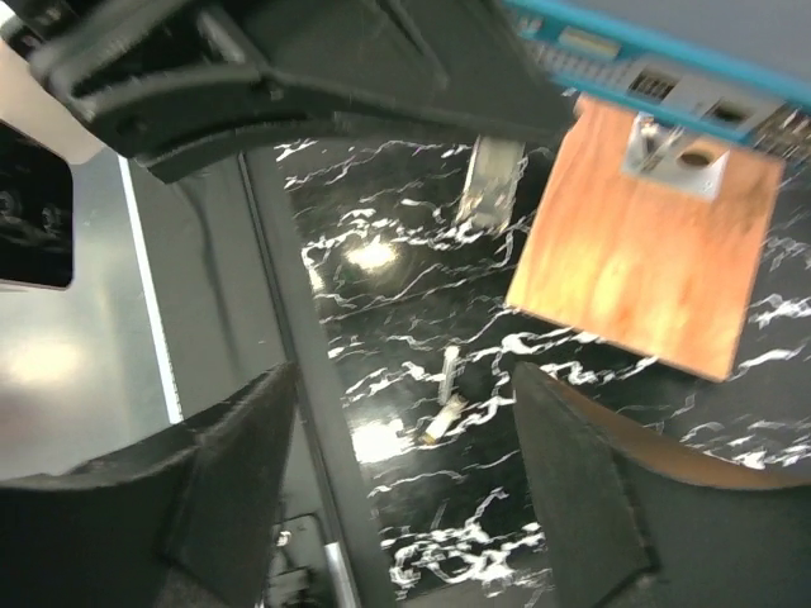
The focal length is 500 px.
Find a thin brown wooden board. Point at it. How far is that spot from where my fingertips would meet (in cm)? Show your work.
Where the fingertips would meet: pixel (404, 374), depth: about 14.9 cm
Thin brown wooden board: pixel (643, 265), depth: about 49.6 cm
Ahead = object depth - fingertip depth = 49.6 - 14.9 = 34.7 cm
Right of the fingertips: about 23.5 cm
Down from the fingertips: about -6.4 cm
Straight-line distance = sqrt(ahead^2 + right^2 + down^2) = sqrt(34.7^2 + 23.5^2 + (-6.4)^2) = 42.4 cm
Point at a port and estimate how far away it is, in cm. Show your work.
Pixel: (654, 85)
Edge pixels: (637, 78), (669, 92)
Size in the image = sqrt((669 - 637)^2 + (92 - 78)^2) = 35 px
Real size: about 1.6 cm
Distance = focal length * real size / size in the image = 500 * 1.6 / 35 = 22.9 cm
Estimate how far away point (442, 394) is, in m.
0.489
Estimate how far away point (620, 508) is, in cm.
7.3
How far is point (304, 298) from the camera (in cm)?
52.0
